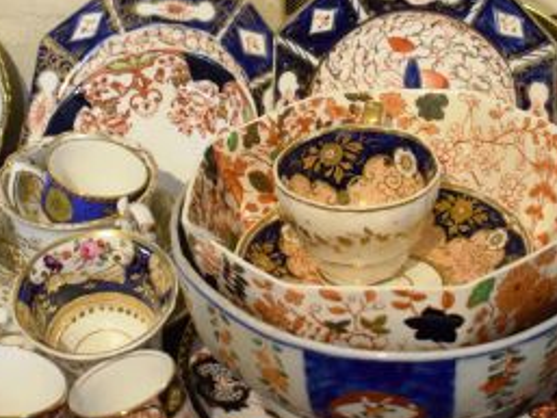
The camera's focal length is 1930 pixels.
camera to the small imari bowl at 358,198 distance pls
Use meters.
Roughly 1.048 meters from the viewpoint.

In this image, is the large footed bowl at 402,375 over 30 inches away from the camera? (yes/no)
Yes.

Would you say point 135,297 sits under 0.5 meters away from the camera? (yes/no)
No.

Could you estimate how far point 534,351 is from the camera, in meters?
I'd estimate 0.929 meters.

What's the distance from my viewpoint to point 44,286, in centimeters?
Around 103.8 centimeters.

